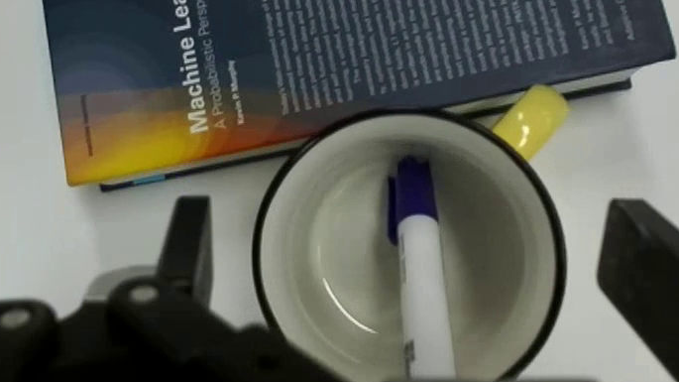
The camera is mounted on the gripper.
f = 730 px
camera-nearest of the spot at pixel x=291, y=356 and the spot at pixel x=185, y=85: The spot at pixel x=291, y=356
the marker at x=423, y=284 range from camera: 0.247 metres
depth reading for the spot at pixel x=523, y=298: 0.241 metres
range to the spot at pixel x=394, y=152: 0.282 metres
